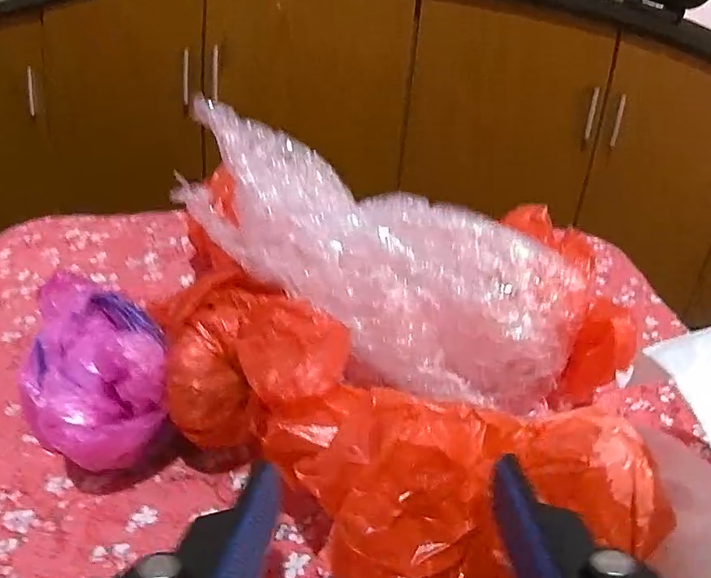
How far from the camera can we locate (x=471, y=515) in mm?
117

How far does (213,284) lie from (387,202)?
7.4 centimetres

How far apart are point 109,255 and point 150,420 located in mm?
203

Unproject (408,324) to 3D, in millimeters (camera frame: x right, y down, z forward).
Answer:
(18, 12, 170)

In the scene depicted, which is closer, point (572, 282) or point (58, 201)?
point (572, 282)

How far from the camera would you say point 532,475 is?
0.375 ft

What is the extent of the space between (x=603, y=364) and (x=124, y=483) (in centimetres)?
20.6

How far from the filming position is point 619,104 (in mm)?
835

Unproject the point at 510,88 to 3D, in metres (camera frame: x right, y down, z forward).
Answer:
(0.279, -0.379, 0.845)

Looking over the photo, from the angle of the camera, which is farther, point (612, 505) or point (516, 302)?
point (516, 302)

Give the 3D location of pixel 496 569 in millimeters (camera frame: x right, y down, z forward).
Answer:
(38, 76, 118)

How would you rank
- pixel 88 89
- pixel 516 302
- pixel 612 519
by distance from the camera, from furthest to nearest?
pixel 88 89
pixel 516 302
pixel 612 519

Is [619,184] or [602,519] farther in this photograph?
[619,184]

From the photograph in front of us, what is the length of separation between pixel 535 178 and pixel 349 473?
0.925m

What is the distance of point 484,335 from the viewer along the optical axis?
0.173 m

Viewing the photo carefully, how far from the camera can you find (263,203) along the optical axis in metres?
0.179

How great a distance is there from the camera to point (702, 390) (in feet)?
0.330

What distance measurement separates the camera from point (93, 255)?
32.5 cm

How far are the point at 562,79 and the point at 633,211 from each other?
329mm

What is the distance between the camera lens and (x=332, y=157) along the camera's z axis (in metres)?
0.937

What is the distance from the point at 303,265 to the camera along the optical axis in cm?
17.7

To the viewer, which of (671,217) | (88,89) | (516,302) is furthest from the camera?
(671,217)
